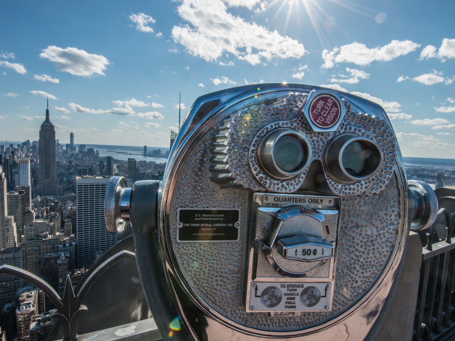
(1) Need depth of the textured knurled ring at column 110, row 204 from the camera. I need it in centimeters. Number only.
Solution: 35.7
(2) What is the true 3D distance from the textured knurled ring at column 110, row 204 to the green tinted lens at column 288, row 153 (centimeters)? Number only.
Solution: 19.7
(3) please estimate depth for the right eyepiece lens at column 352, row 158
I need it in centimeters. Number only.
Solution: 31.8
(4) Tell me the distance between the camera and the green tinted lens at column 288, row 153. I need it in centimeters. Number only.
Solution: 30.4
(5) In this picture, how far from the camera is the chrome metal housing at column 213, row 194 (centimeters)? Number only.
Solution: 31.8
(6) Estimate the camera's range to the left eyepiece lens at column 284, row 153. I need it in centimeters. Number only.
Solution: 30.2
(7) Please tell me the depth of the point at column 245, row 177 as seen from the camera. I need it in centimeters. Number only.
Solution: 29.9
